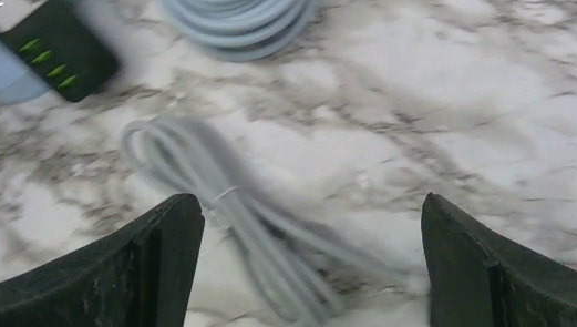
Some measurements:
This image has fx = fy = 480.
(1) Pick the farther one: the spot at pixel (217, 121) or the spot at pixel (534, 106).
Solution: The spot at pixel (217, 121) is further away.
(2) What's the camera depth reading for the spot at pixel (395, 236) (inches)?
Solution: Somewhere near 11.7 in.
(3) the camera and the spot at pixel (83, 272) more than 6 in apart?
Solution: No.
(4) Which has the larger distance to the camera, the spot at pixel (491, 300) or the spot at pixel (439, 264)?
Solution: It's the spot at pixel (439, 264).
(5) the camera and the spot at pixel (270, 23) more than 8.5 in apart?
Solution: Yes.
